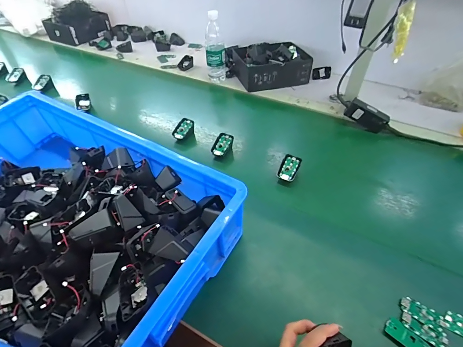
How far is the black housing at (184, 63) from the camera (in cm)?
105.2
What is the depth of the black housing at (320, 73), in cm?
98.7
